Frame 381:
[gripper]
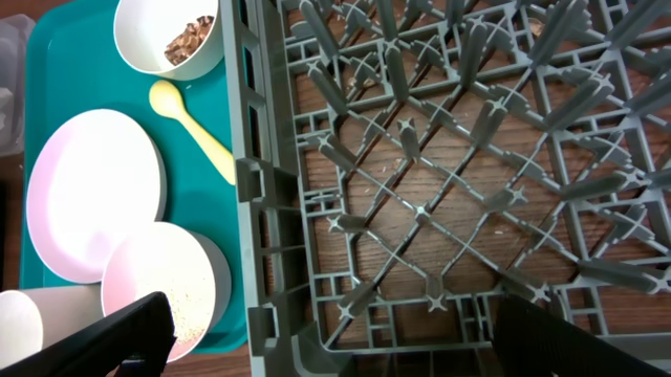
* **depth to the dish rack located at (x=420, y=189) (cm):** 28.8
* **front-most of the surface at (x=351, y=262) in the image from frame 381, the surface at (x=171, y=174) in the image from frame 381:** surface at (x=351, y=262) in the image from frame 381
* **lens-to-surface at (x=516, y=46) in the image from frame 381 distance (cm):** 26.6
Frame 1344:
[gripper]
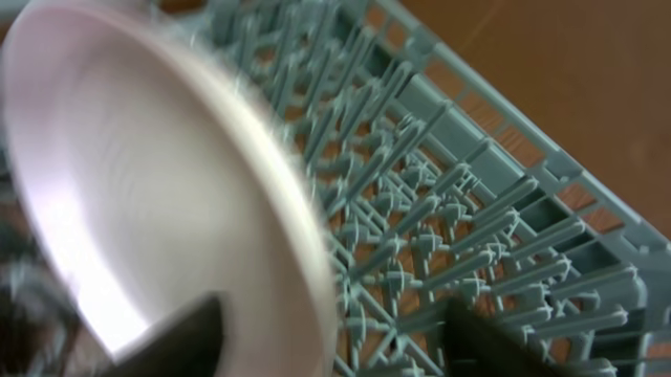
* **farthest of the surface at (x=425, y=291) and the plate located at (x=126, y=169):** surface at (x=425, y=291)
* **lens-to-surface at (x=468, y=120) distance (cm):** 38.5
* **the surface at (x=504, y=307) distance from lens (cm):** 32.5
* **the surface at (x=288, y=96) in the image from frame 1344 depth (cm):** 37.0
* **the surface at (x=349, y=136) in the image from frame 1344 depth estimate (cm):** 37.9
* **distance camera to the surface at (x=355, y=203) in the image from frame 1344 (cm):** 33.1
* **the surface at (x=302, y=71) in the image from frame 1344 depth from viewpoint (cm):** 39.0
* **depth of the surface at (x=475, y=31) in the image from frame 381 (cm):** 20.5
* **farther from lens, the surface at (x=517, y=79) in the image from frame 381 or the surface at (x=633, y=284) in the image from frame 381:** surface at (x=517, y=79) in the image from frame 381
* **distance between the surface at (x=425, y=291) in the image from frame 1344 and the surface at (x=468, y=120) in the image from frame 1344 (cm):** 20.1
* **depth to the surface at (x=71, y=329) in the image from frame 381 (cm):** 30.8
